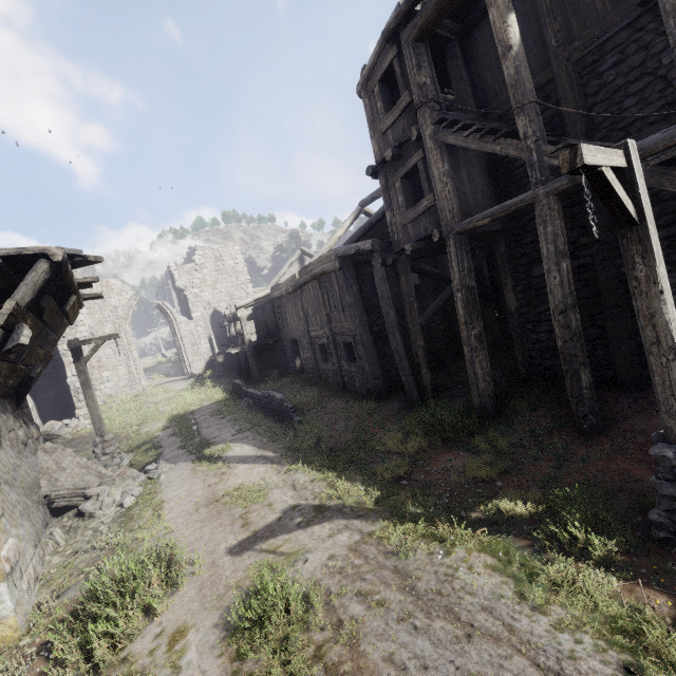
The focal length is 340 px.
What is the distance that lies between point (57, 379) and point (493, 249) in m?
29.5

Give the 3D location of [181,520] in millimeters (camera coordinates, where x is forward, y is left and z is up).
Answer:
(7426, 3446, -4003)

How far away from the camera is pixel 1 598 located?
521cm

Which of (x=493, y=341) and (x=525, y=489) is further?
(x=493, y=341)

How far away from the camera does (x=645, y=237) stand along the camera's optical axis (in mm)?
3795

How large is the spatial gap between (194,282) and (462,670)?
31.4m

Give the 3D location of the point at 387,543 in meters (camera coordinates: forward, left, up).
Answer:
(5.14, -0.75, -3.13)

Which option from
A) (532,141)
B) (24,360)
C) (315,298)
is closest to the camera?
(532,141)

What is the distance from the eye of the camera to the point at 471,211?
29.5 feet

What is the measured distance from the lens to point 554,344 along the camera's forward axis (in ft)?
30.6

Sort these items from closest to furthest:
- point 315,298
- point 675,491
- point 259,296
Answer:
point 675,491 → point 315,298 → point 259,296

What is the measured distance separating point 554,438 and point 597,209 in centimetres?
527

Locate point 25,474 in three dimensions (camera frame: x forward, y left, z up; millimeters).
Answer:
(7824, 7225, -3166)

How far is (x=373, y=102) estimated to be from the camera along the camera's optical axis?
10.3 metres

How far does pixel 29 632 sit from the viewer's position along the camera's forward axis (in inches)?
207

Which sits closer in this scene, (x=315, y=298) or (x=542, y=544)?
(x=542, y=544)

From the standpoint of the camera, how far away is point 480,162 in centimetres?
941

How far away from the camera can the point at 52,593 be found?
6250 mm

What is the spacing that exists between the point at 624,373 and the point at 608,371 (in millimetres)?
409

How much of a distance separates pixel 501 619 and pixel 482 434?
4770 mm

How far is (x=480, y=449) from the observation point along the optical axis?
731cm

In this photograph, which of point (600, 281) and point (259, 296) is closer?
point (600, 281)

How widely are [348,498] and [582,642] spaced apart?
4.01 metres
